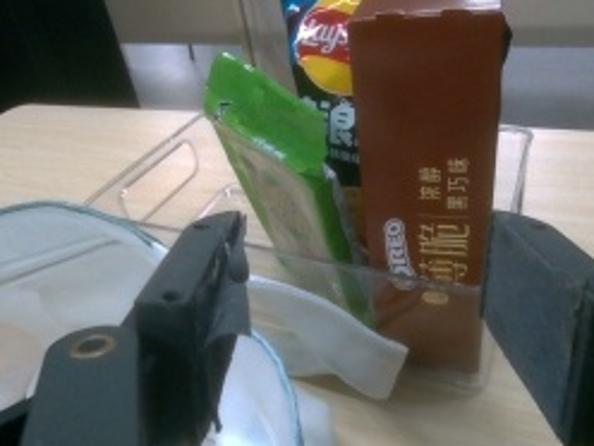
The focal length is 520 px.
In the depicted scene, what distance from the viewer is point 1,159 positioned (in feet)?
2.000

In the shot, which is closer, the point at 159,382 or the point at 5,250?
the point at 159,382

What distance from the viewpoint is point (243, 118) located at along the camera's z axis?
261mm

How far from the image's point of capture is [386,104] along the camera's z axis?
0.191 metres

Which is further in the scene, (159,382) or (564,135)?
(564,135)

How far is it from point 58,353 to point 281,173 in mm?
179

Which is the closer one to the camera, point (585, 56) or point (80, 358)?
point (80, 358)

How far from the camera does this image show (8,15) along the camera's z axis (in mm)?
1434

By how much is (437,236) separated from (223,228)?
0.146 meters

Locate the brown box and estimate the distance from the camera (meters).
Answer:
(432, 152), 0.198 meters

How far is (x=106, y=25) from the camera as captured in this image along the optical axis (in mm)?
1456

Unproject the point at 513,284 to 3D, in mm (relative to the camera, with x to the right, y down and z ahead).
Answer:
(37, 10, 88)

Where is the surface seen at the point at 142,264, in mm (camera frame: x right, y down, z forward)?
(-67, 18, 231)

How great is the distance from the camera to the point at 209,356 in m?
0.078

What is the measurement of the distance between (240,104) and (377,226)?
0.095 m

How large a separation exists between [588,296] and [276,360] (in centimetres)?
8.7

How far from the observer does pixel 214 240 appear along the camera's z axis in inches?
3.53

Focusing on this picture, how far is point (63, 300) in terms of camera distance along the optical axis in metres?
0.286
